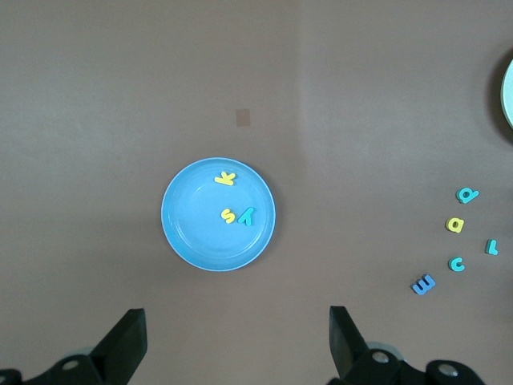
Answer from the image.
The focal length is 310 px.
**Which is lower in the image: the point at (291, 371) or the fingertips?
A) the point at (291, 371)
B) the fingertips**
A

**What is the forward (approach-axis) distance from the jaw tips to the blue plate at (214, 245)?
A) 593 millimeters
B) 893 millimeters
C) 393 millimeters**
C

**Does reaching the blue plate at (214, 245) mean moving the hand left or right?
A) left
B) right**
A

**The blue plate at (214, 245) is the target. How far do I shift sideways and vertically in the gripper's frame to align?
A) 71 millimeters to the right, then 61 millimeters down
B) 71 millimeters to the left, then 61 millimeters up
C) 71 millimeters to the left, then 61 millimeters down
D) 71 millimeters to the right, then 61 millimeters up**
C

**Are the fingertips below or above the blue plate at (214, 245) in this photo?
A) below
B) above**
A

